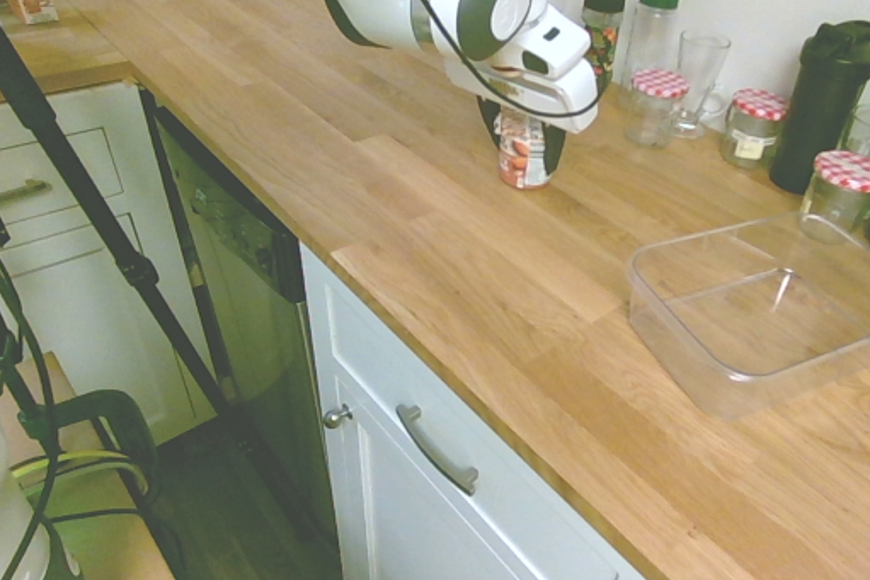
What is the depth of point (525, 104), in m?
0.757
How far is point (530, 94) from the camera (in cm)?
73.9
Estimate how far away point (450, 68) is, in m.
0.801
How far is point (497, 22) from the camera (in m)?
0.580
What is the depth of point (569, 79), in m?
0.686
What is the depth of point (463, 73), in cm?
79.1
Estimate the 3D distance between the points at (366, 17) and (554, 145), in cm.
27.1
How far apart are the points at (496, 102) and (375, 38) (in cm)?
23.0
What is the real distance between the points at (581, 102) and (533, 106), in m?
0.066
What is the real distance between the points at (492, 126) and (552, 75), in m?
0.182
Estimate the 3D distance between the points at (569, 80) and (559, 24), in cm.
5.9
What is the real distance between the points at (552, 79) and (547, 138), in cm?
11.0
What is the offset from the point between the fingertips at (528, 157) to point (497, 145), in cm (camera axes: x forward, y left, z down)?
0.6, 3.9, -1.6
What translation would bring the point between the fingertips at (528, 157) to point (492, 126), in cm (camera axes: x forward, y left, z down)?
-1.7, 4.5, -3.6
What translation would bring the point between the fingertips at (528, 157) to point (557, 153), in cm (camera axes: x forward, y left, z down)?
-5.3, -3.4, 0.3
